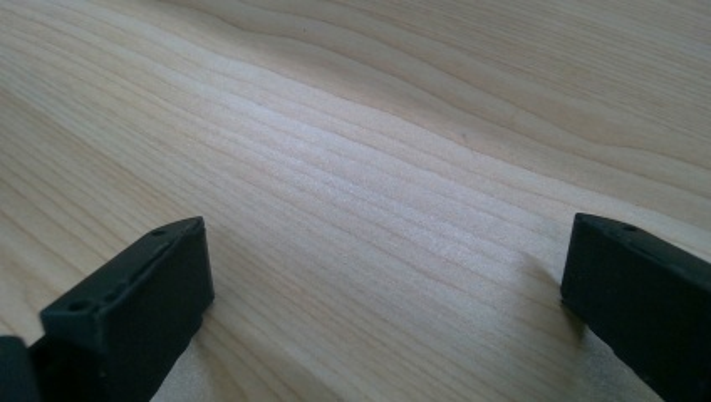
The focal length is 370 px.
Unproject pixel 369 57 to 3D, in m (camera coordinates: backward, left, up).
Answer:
(-0.138, -0.006, 0.054)

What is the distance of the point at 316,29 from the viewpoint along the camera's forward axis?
0.474 ft

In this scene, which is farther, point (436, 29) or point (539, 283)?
point (436, 29)

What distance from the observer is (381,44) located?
14.1 centimetres

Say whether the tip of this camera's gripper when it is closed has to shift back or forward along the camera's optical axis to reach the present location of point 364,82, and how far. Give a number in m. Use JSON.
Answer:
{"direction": "forward", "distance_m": 0.019}

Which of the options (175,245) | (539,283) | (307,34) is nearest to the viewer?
(175,245)

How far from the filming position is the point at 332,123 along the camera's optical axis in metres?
0.123

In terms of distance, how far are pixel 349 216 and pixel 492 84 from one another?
0.073 m

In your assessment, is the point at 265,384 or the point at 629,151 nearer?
the point at 265,384

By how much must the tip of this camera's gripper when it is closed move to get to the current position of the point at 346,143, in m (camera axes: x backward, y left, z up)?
(-0.007, 0.012, 0.025)

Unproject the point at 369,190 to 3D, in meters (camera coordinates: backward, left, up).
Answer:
(-0.112, -0.005, 0.003)

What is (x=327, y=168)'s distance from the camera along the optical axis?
0.115 meters

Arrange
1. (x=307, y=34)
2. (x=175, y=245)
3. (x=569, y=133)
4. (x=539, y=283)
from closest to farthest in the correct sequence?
1. (x=175, y=245)
2. (x=539, y=283)
3. (x=569, y=133)
4. (x=307, y=34)

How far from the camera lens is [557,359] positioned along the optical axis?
9.0cm

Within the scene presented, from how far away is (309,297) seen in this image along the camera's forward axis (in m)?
0.097

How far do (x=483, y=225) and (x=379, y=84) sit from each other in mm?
62

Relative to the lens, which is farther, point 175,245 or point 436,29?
point 436,29

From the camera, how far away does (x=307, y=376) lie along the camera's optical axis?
0.289 ft

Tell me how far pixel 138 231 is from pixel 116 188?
0.018 meters

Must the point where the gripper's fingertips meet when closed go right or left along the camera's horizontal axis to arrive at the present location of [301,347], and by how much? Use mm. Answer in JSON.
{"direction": "left", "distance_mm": 22}

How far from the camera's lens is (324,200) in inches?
4.34

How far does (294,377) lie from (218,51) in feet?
0.389

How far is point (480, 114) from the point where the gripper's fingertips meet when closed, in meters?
0.051

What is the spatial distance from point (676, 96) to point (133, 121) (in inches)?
7.51

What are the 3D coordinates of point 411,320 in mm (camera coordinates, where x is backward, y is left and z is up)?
(-94, -15, -31)

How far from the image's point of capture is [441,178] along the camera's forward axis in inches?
4.47

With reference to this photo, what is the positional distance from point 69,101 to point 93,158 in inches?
1.14
